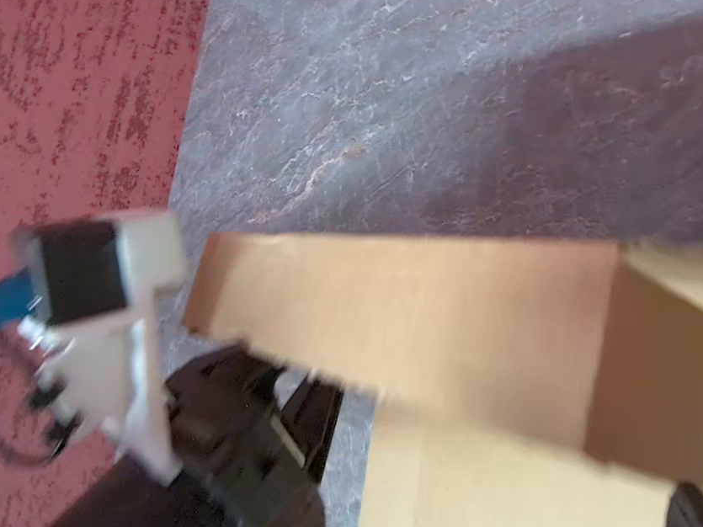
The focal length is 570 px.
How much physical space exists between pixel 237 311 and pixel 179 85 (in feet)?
2.10

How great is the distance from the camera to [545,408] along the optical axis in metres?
0.11

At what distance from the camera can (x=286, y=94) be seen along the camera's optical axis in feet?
1.77

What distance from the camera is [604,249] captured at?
4.21 inches

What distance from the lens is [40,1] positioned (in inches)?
27.88

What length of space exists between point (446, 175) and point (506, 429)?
0.25 metres

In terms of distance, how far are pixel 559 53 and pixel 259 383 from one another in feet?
0.70

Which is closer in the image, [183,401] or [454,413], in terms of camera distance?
[454,413]

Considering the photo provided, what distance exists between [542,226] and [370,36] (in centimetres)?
23.2

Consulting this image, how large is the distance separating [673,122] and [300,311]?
180mm

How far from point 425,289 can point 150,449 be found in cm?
13.6

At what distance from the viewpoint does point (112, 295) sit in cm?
22.5

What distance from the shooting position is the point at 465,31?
1.156 ft

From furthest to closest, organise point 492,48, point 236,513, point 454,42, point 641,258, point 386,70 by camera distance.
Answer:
point 386,70, point 454,42, point 492,48, point 236,513, point 641,258

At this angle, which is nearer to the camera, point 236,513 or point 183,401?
point 236,513

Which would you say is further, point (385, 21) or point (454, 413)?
point (385, 21)

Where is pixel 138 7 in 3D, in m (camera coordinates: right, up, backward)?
(-0.256, 0.303, -0.762)

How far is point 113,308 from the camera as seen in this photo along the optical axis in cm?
22.5

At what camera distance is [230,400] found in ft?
0.81

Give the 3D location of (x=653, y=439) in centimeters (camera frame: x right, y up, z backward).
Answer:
(6.1, -3.4, -10.9)

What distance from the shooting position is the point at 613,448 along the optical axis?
0.341ft

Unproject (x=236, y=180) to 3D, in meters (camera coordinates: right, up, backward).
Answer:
(-0.106, 0.079, -0.596)

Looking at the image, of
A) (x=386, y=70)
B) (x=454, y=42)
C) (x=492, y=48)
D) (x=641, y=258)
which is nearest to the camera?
(x=641, y=258)
